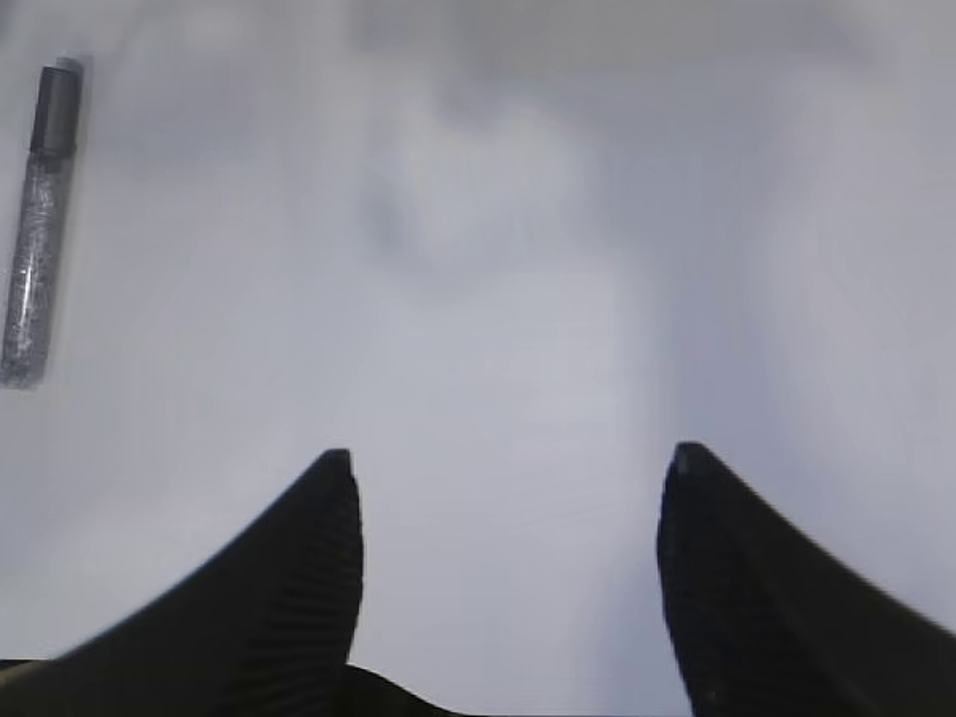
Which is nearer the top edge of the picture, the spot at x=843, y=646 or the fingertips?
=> The fingertips
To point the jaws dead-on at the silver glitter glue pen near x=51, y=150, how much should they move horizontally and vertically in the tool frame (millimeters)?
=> Left: 169 mm / up: 2 mm
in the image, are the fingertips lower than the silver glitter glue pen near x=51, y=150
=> Yes
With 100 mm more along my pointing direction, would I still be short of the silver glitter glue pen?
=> Yes
